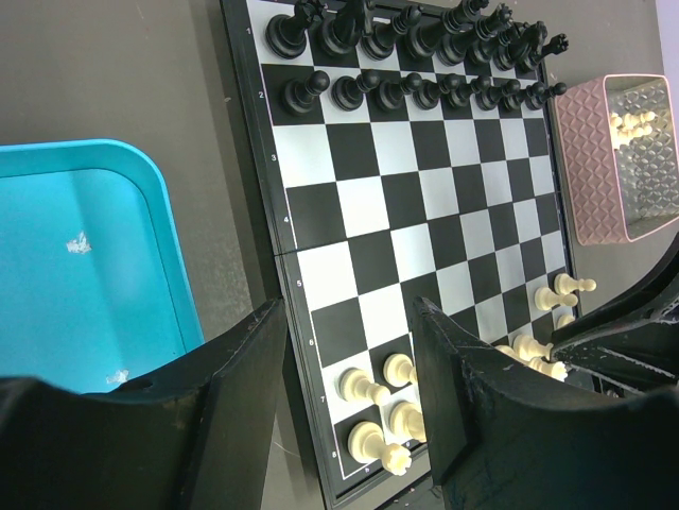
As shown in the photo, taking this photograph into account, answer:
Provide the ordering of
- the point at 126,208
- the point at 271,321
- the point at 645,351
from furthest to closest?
the point at 645,351, the point at 126,208, the point at 271,321

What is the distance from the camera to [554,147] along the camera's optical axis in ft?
1.31

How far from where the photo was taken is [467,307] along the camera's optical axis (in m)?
0.32

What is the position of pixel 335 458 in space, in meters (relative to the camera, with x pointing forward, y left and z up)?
(0.249, 0.006, -0.122)

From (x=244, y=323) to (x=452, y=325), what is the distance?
59 mm

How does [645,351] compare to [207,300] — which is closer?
[207,300]

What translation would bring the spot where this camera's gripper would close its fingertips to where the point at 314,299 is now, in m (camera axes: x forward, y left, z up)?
(0.095, 0.019, -0.006)

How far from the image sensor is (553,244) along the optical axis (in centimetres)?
39.1

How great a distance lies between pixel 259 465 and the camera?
0.352 ft

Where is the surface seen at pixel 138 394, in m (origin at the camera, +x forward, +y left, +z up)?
(0.066, 0.033, -0.022)

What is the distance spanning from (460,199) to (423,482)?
0.22 m

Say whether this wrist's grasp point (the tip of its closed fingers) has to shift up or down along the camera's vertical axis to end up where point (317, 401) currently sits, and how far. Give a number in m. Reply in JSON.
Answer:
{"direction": "down", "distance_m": 0.066}

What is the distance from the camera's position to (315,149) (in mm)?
248

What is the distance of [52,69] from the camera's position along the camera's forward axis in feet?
0.63

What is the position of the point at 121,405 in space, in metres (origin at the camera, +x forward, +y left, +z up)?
(0.043, 0.024, -0.016)

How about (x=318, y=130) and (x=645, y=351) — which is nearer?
(x=318, y=130)

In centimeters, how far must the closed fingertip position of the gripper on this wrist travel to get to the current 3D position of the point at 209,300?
11.1

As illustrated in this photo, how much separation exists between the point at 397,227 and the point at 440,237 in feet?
0.14

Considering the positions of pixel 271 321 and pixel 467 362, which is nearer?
pixel 467 362

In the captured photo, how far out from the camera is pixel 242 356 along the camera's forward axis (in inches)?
3.65

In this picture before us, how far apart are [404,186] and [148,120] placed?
16.3 centimetres

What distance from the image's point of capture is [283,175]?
0.24m

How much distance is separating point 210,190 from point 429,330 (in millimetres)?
163

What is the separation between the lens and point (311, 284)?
0.24 m

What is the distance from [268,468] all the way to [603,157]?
0.42m

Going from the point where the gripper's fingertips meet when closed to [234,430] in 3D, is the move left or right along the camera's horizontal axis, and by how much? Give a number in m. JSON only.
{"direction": "left", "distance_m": 0.024}

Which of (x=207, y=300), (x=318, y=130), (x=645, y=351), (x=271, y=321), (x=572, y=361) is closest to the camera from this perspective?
(x=271, y=321)
